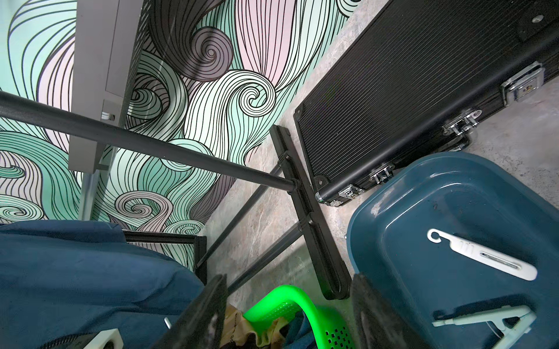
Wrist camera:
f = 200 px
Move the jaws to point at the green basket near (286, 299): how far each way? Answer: 0.0 in to the right and 7.5 in down
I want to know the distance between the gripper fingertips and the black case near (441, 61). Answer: 10.7 in
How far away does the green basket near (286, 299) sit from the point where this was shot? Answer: 11.1 in
